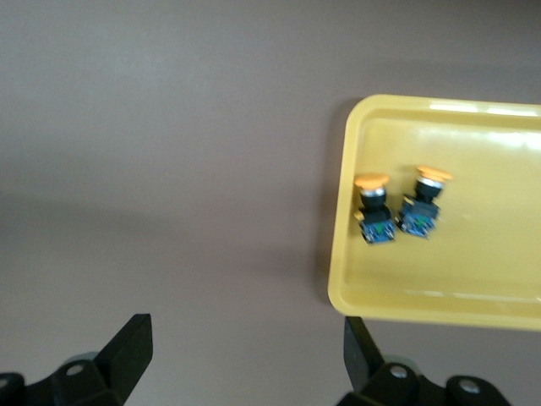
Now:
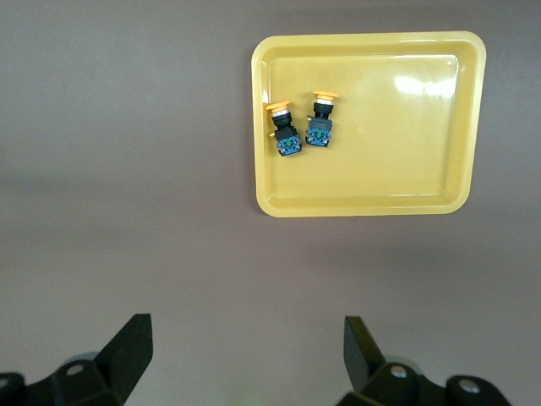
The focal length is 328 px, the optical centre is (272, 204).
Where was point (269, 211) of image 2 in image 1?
[339, 306]
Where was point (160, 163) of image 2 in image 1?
[206, 232]
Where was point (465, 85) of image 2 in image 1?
out of view
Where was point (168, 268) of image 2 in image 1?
[200, 356]
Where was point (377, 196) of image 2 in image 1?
[476, 300]
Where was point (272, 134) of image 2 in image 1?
[360, 216]
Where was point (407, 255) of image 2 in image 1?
[503, 375]
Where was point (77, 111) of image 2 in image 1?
[110, 157]
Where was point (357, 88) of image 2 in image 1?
[474, 166]
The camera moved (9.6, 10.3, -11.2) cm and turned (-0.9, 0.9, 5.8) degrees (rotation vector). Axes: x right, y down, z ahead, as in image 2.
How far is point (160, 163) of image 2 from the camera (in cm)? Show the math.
Same point in image 1: (206, 232)
Lens distortion: small
Without the rotation = (206, 232) rotated by (0.9, -0.9, -5.8) degrees = (204, 234)
Shift in y = 234 - 163 = 71 px
Pixels from centre = 234 - 204 = 30 px
Depth = (focal length × move down - pixels from centre × move ahead) / shift = (328 × 10.3 - 30 × (-11.2)) / 71 = (3378.4 - (-336)) / 71 = 3714.4 / 71 = 52.3 cm
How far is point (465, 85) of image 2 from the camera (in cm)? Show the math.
Same point in image 1: out of view, so can't triangulate
Depth ≈ 48.3 cm
